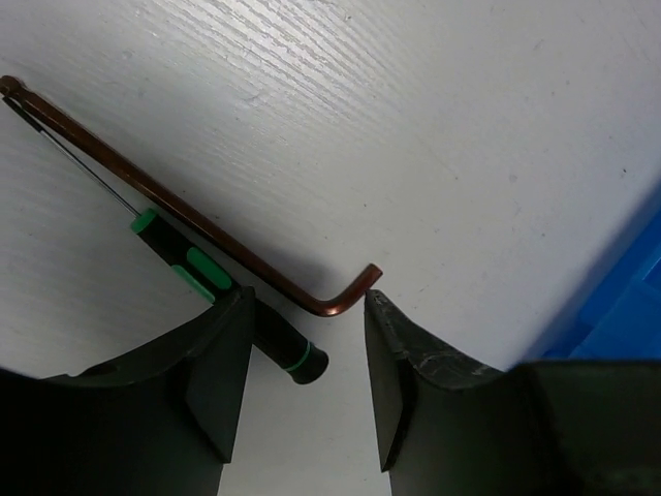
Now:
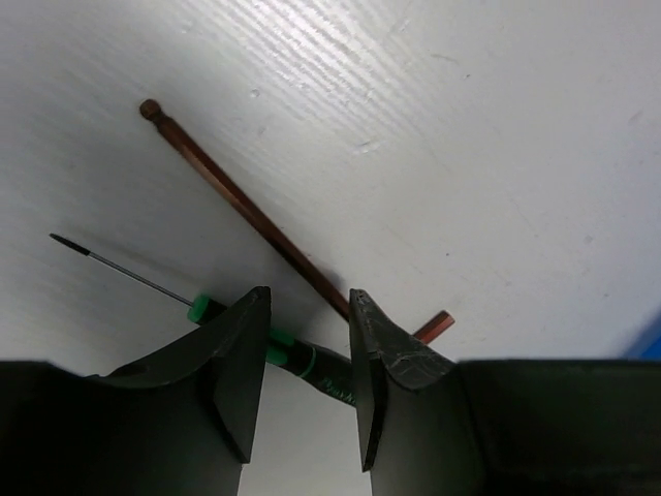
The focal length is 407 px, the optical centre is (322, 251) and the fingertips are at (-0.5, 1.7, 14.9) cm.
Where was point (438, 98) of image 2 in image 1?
[322, 44]
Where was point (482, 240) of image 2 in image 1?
[399, 187]
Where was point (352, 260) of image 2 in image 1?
[265, 219]
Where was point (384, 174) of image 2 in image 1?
[280, 127]
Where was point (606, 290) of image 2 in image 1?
[543, 230]
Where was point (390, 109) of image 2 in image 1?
[274, 59]
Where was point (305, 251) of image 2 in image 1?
[210, 214]
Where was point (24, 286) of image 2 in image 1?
out of view
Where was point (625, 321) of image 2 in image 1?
[569, 261]
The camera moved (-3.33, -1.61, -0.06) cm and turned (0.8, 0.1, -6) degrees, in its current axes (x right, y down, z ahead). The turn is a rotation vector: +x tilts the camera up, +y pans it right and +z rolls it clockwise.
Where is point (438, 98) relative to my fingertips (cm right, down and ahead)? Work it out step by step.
In image 1: (322, 44)
Lens distortion: small
With the camera's turn undone = (322, 44) rotated by (-0.8, -0.1, 6) degrees = (342, 52)
Disparity in x = 342 - 438 = -96 px
Pixels from centre = 342 - 322 = 20 px
Depth = (focal length × move right - pixels from centre × move ahead) / disparity = (407 × (-3.33) - 20 × (-0.06)) / (-96) = (-1355.31 - (-1.2)) / (-96) = -1354.11 / (-96) = 14.1 cm
Right of the camera = (x - centre x) × depth / focal length = (438 - 322) × 14.1 / 407 = 4.0 cm
Down from the camera = (y - centre y) × depth / focal length = (98 - 251) × 14.1 / 407 = -5.3 cm
Offset = (right, down, depth) - fingertips = (4.0, -5.3, 14.1) - (-0.5, 1.7, 14.9) = (4.5, -7.0, -0.8) cm
If I closed now, would that point be between the fingertips? no
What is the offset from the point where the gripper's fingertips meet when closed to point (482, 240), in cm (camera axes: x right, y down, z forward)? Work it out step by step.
In image 1: (399, 187)
Lens distortion: small
With the camera's turn undone = (399, 187) rotated by (-0.8, -0.1, 6) degrees = (404, 201)
Disparity in x = 404 - 482 = -78 px
Pixels from centre = 404 - 322 = 82 px
Depth = (focal length × move right - pixels from centre × move ahead) / disparity = (407 × (-3.33) - 82 × (-0.06)) / (-78) = (-1355.31 - (-4.92)) / (-78) = -1350.39 / (-78) = 17.3 cm
Right of the camera = (x - centre x) × depth / focal length = (482 - 322) × 17.3 / 407 = 6.8 cm
Down from the camera = (y - centre y) × depth / focal length = (240 - 251) × 17.3 / 407 = -0.5 cm
Offset = (right, down, depth) - fingertips = (6.8, -0.5, 17.3) - (-0.5, 1.7, 14.9) = (7.3, -2.2, 2.4) cm
If I closed now, would that point be between the fingertips? no
